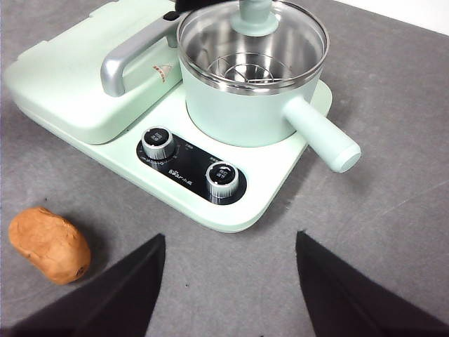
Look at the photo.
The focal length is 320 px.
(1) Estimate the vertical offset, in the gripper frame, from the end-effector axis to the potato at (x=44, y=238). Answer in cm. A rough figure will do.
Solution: 10 cm down
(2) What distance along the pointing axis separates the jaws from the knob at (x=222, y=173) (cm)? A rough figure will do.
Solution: 19 cm
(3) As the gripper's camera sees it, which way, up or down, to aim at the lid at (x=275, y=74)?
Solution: up
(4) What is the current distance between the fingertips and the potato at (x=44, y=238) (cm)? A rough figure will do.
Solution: 26 cm
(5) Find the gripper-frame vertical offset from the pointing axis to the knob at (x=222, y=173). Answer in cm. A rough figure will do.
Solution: 5 cm down
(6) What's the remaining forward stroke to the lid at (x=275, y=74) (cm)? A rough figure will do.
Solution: 30 cm
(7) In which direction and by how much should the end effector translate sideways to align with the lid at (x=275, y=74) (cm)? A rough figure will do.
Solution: 6 cm to the right
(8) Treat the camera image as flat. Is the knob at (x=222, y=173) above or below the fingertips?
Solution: above
